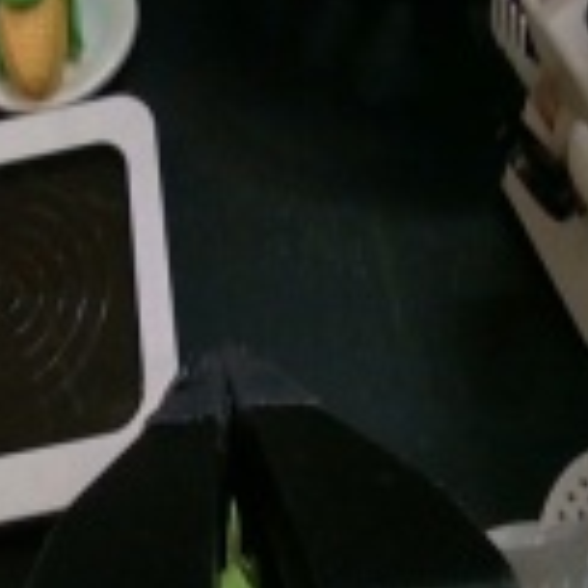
Q: i need the depth for the surface at (508,224)
In cm, please.
A: 37.2
Q: At what distance from the camera does the surface at (180,228) appear (cm)?
A: 37.2
Q: Depth estimate for the surface at (132,204), please. In cm, please.
A: 34.4
Q: How far is the surface at (508,224) away from the surface at (108,132) (cm)?
A: 19.4
Q: What's the range from the camera to the surface at (392,412) (cm)?
A: 32.7
Q: I'm wondering how far the surface at (363,412) is from the surface at (132,204). In cm, please.
A: 12.5
Q: Estimate the real-world distance between the surface at (392,296) and the surface at (180,228). In cm, please.
A: 10.5
Q: i need the depth for the surface at (392,296)
In cm, please.
A: 35.3
